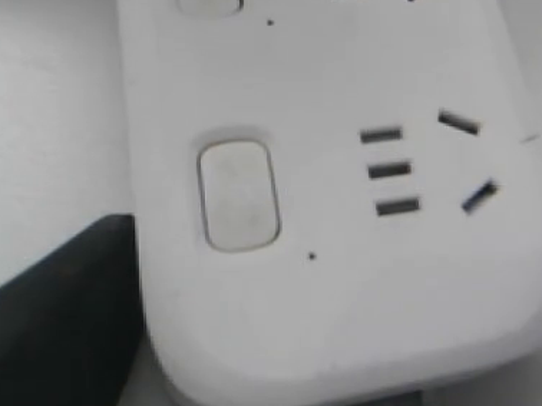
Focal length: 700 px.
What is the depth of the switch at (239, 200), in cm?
11.5
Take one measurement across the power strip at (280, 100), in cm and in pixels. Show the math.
Actual size ≈ 6.8 cm
Edges: (129, 114), (519, 80)
Size in the image = √((519 − 129)² + (114 − 80)²) = 391 px
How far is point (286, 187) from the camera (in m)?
0.112
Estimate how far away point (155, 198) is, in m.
0.108
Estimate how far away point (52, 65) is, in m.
0.149
